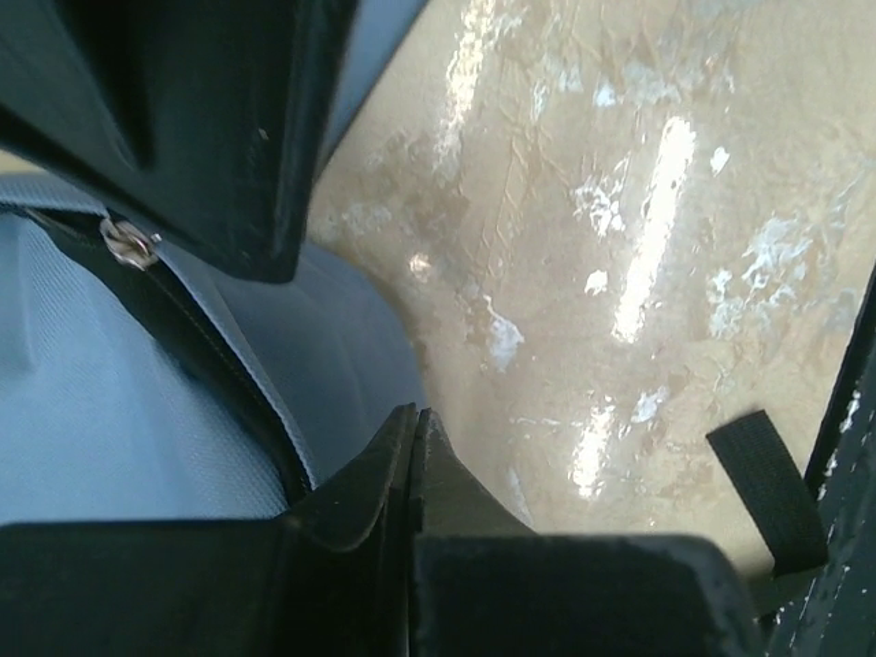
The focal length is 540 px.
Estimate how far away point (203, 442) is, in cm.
13.6
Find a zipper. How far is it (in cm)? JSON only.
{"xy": [129, 245], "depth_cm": 11.0}
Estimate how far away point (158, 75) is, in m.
0.060
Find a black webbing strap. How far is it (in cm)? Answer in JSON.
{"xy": [749, 448], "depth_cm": 23.2}
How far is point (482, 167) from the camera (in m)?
0.231
